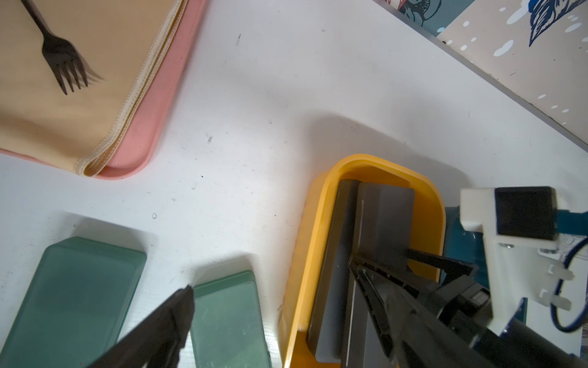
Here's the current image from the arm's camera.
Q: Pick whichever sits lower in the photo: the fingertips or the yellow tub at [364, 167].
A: the fingertips
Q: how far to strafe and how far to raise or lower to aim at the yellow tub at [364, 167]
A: 7.8 cm to the right, then 0.1 cm up
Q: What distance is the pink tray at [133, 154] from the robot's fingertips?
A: 20.4 cm
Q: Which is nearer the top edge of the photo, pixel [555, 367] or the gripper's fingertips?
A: the gripper's fingertips
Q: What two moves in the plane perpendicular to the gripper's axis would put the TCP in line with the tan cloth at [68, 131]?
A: 20.0 cm to the left, then 4.1 cm up
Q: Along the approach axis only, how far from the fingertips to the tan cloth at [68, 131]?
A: 12.2 cm
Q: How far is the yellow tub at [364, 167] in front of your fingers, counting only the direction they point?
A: 13.6 cm
